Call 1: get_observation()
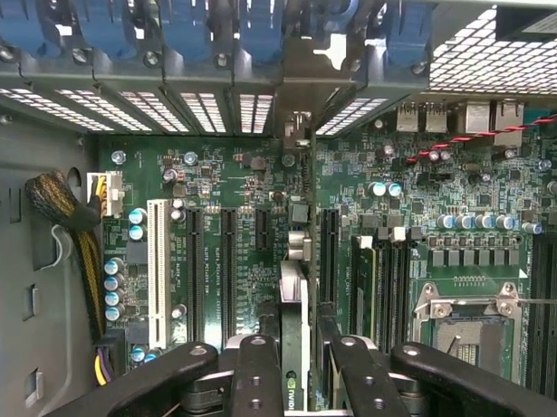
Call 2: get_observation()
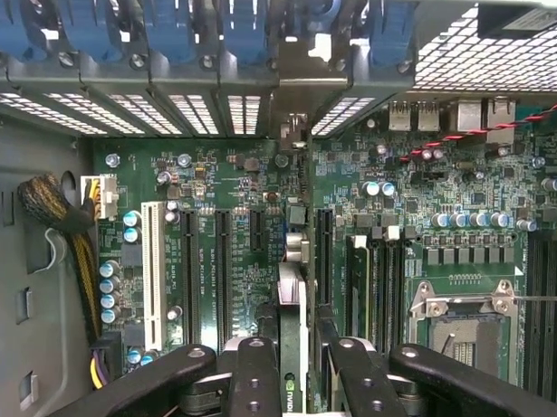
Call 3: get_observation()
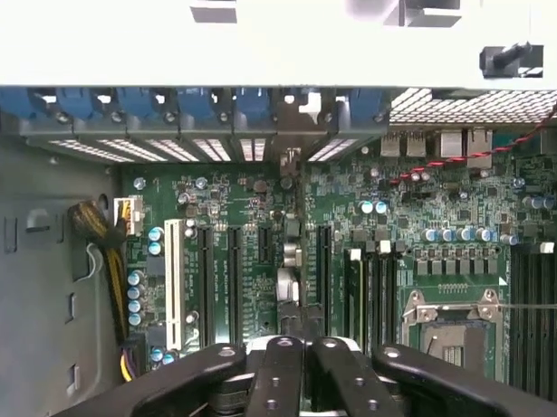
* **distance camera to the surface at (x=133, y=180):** 245 mm
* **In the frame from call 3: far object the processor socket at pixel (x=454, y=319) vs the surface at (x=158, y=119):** the processor socket at pixel (x=454, y=319)
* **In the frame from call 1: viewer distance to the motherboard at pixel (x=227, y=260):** 217 mm
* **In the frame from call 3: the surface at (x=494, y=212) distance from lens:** 260 mm
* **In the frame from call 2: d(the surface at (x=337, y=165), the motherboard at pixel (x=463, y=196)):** 87 mm
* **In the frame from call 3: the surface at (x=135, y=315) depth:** 239 mm
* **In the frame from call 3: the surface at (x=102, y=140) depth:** 152 mm
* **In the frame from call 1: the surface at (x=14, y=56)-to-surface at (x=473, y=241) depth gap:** 131 mm
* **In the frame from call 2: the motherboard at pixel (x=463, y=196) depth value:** 231 mm
